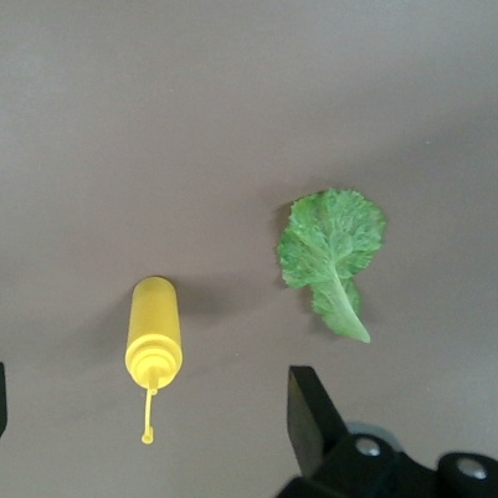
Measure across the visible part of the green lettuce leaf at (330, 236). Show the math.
Real span ≈ 13.9 cm
Edge pixels: (320, 315), (337, 190)
Span in pixels = √((337 - 320)² + (315 - 190)²) = 126 px
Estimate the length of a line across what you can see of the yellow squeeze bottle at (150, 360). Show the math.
Real span ≈ 4.7 cm
Edge pixels: (126, 360), (181, 360)
Span in pixels = 181 - 126 = 55 px
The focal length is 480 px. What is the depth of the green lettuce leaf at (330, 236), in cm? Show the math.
Depth = focal length × real span / span in pixels = 480 × 13.9 / 126 = 53.0 cm
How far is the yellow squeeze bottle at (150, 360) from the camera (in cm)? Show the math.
Depth = focal length × real span / span in pixels = 480 × 4.7 / 55 = 41.0 cm
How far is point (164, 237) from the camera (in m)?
0.52
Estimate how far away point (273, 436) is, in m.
0.59
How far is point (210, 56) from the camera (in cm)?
47.7
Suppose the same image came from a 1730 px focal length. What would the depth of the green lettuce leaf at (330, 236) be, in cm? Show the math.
Depth = focal length × real span / span in pixels = 1730 × 13.9 / 126 = 190.8 cm
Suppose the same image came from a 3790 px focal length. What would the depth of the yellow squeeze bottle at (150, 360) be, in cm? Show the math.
Depth = focal length × real span / span in pixels = 3790 × 4.7 / 55 = 323.9 cm
